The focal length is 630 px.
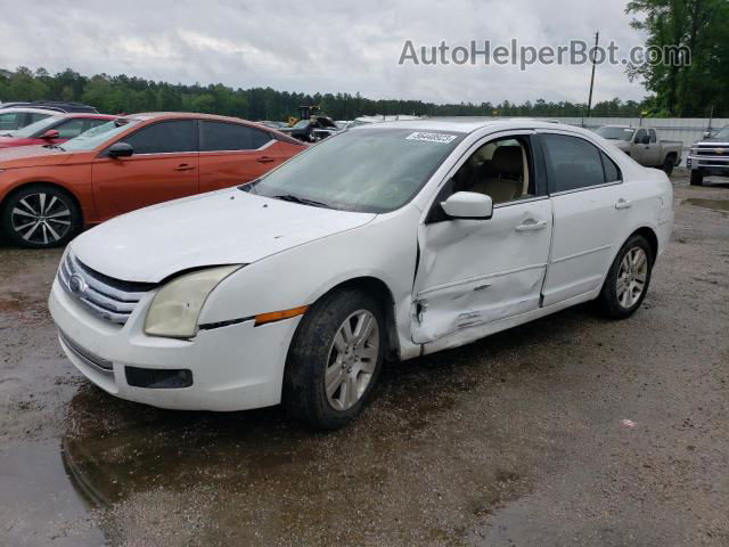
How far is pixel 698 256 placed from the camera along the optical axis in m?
7.75

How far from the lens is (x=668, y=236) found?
17.6ft

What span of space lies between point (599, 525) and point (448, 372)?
5.09ft

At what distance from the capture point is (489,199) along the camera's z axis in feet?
11.1

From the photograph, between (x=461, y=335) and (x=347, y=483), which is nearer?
(x=347, y=483)

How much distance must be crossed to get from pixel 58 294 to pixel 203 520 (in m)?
1.49

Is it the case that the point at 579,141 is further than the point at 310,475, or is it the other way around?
the point at 579,141

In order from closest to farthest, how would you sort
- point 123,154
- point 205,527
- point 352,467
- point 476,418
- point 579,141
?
point 205,527 → point 352,467 → point 476,418 → point 579,141 → point 123,154

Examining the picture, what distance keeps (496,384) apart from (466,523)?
55.0 inches

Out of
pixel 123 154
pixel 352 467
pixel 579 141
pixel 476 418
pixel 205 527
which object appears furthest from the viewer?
pixel 123 154

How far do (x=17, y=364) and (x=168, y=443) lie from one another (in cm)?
148

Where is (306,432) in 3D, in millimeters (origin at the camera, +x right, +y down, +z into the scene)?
(-287, 793, 3121)

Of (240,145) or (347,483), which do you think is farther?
(240,145)

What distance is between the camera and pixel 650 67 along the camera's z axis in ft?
164

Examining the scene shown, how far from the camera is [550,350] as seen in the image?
14.5 feet

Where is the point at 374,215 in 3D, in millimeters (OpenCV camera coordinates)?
(50, -300, 3260)

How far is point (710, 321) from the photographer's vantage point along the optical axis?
203 inches

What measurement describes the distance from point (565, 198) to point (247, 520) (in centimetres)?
296

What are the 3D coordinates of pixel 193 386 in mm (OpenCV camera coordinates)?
(-740, 489, 2699)

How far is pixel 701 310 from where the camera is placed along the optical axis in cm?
547

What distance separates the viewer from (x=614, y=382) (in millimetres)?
3939

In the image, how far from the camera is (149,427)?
3105 millimetres

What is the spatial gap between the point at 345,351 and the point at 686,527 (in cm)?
163
